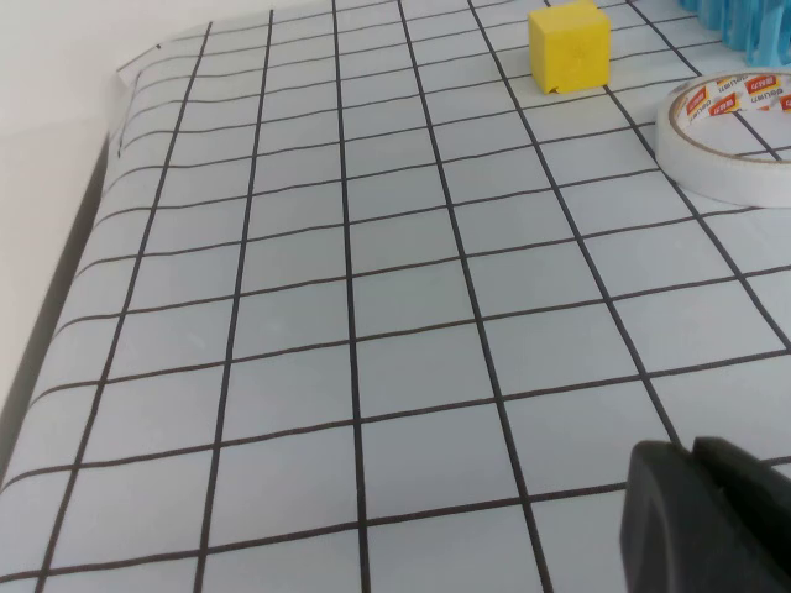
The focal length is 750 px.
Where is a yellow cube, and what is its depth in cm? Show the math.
Position in the image: (570, 33)
Endpoints: (529, 46), (608, 46)
Size in pixels = 608 - 529 = 79 px
Actual size ~ 4.8 cm
Distance = focal length * actual size / size in pixels = 750 * 4.8 / 79 = 45.6 cm
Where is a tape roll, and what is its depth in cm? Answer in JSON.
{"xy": [707, 172], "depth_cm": 35.1}
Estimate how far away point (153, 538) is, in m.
0.257
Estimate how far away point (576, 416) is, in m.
0.270
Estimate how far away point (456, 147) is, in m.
0.433
